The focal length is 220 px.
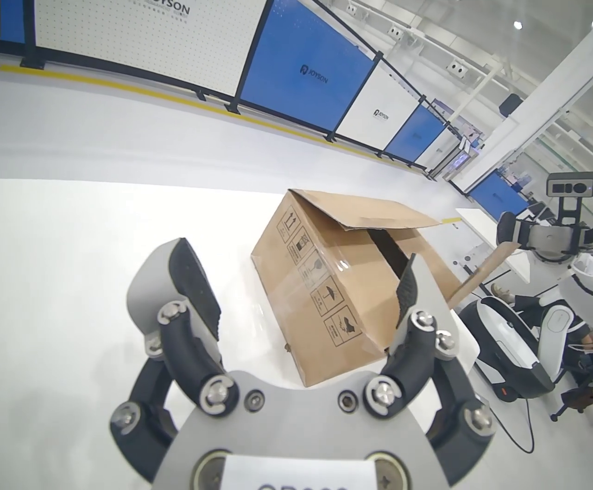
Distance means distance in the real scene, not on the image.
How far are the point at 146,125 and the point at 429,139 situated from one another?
190.51 inches

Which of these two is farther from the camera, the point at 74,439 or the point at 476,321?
the point at 476,321

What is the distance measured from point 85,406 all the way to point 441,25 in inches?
350.81

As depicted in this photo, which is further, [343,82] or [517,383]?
[343,82]

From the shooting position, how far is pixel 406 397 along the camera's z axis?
6.3cm

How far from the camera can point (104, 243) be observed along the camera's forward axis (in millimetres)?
296

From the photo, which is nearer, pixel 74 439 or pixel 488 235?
pixel 74 439

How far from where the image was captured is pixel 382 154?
4.12m

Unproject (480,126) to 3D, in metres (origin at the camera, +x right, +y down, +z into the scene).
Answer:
(5.156, -3.441, 6.086)

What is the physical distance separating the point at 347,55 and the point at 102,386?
3049 mm

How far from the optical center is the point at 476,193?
6.37 meters

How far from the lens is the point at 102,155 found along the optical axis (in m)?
1.09

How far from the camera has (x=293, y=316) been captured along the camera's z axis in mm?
315

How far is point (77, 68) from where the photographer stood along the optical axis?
139.6cm

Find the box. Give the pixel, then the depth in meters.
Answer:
(324, 278), 0.263 meters

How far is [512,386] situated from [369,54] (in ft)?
11.15

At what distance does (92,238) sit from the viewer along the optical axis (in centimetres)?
29.2

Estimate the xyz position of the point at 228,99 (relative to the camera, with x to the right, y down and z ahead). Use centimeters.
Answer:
(-71.9, -142.1, 210.3)
